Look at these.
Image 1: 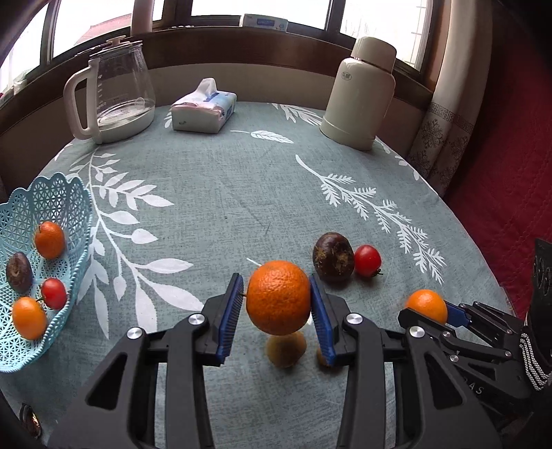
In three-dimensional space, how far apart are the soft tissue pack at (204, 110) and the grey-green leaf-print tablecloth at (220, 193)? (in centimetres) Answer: ~18.1 cm
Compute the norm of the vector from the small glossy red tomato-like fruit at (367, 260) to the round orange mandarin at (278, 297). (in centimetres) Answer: ~11.8 cm
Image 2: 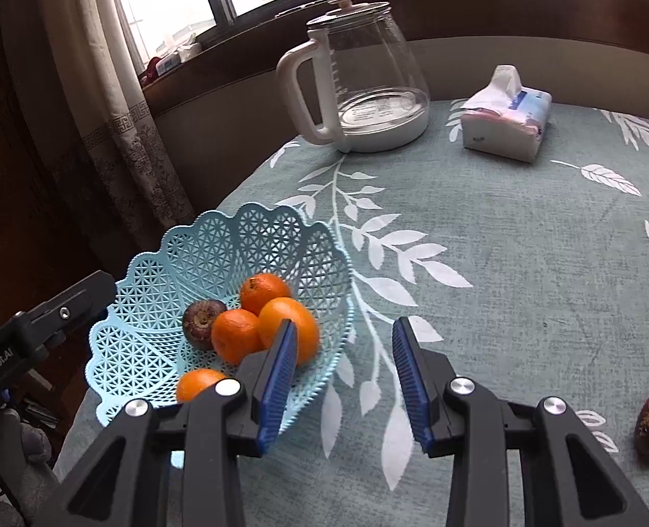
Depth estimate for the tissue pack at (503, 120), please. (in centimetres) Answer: ~27.2 cm
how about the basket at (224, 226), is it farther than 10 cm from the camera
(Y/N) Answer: Y
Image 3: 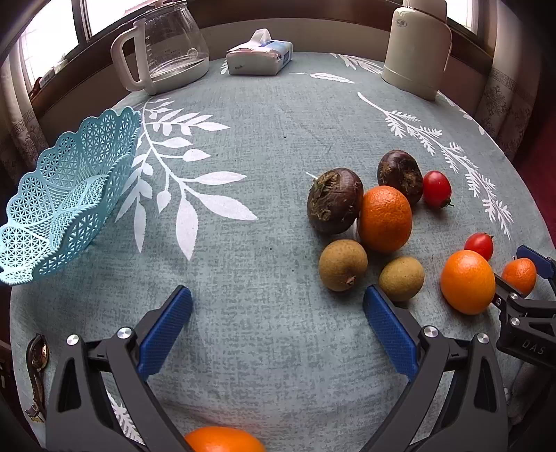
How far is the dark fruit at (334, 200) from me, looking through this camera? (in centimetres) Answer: ~11.1 cm
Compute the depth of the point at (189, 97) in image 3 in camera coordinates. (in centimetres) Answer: ~25.7 cm
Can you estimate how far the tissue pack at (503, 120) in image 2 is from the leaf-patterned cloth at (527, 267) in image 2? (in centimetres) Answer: ~17.6 cm
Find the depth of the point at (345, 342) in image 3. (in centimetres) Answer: ~9.4 cm
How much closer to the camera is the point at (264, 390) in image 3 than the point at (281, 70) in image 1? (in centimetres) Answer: 41.2 cm
